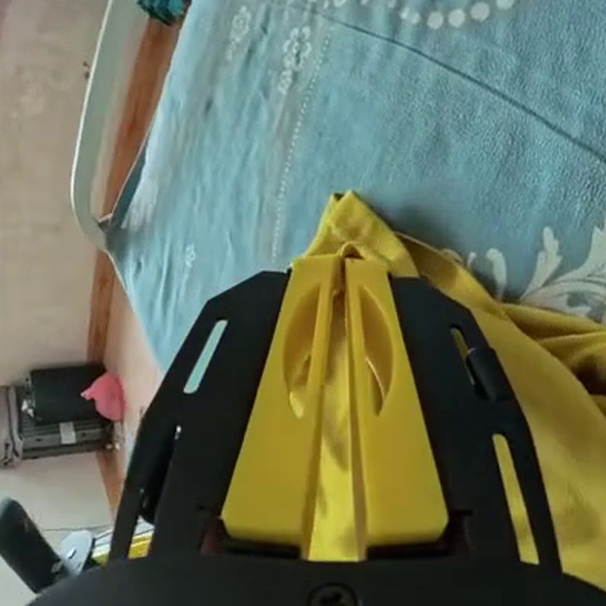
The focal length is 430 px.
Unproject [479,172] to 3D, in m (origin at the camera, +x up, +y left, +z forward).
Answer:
(0.064, -0.087, 0.194)

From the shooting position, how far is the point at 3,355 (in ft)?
10.46

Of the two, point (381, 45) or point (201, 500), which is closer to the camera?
point (201, 500)

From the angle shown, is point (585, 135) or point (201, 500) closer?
point (201, 500)

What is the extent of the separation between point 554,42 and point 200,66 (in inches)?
16.17

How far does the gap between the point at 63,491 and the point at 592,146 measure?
4.22 metres

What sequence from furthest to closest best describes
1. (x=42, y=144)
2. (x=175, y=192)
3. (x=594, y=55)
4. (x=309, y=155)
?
(x=42, y=144)
(x=175, y=192)
(x=309, y=155)
(x=594, y=55)

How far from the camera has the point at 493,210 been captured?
0.19 m

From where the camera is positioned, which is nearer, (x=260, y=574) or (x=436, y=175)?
(x=260, y=574)

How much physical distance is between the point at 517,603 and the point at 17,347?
13.233 ft

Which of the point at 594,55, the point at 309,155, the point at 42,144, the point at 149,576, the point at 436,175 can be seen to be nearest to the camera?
the point at 149,576

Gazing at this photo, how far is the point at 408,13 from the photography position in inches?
8.45

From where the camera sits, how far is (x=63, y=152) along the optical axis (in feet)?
8.20

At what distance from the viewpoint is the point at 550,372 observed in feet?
0.47

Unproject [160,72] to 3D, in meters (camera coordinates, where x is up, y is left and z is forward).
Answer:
(1.380, 0.893, 2.307)

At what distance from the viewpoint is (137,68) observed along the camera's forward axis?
233.3 centimetres

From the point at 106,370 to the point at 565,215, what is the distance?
400.0 cm

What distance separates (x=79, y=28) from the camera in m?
2.02

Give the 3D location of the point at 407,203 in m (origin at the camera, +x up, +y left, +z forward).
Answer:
(0.056, -0.058, 0.231)

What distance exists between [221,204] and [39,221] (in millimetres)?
2982

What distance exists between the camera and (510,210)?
0.18 m

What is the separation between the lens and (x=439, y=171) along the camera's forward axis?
0.697 ft

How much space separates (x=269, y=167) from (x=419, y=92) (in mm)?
154
